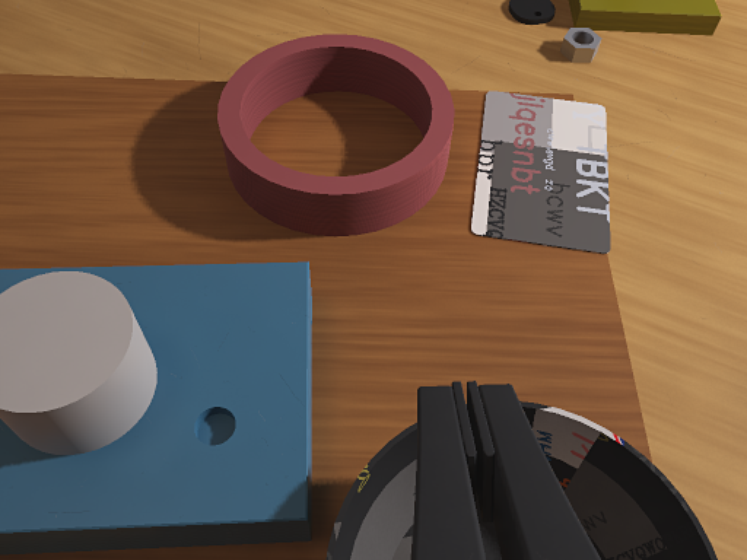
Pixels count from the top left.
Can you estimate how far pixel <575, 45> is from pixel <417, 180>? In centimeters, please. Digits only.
13.0
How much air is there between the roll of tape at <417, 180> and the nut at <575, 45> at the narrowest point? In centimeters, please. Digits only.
8.3
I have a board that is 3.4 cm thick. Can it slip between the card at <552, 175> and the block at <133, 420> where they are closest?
Yes
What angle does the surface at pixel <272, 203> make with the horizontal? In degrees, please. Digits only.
90
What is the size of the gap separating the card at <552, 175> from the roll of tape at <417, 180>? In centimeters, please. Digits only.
1.3
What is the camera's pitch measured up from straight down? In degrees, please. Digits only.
35
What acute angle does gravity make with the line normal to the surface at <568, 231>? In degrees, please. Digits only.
0
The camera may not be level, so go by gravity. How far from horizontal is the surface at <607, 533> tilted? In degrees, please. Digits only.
56
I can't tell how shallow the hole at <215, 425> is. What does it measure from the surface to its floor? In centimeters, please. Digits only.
0.5
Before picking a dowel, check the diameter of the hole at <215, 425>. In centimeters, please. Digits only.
1.2
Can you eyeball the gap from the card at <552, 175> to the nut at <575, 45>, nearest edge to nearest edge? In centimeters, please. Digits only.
3.2
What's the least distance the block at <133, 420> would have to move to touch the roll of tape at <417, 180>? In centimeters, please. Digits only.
2.8
